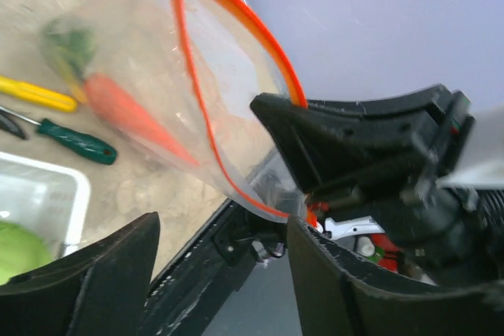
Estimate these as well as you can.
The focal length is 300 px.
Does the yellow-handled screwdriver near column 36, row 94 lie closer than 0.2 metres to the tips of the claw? Nope
